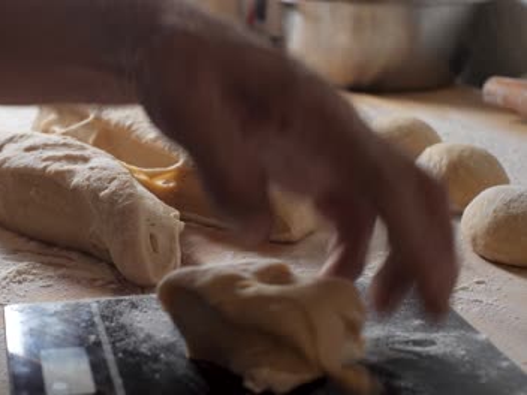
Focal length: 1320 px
Seen from the camera, of the small dough ball located at column 463, row 171 and pixel column 361, row 35 the further one is pixel column 361, row 35.
A straight line from the small dough ball located at column 463, row 171 to pixel column 361, row 35 would be 335 millimeters long.
From the lens, pixel column 41, row 66 is about 695 millimeters away.
From the look of it, pixel column 128, row 190 is 905 millimeters from the camera.
Taking depth into account, pixel column 128, row 190 and pixel column 41, row 66 are 223 millimeters apart.
From the lens, pixel column 110, row 323 is about 793 millimeters away.
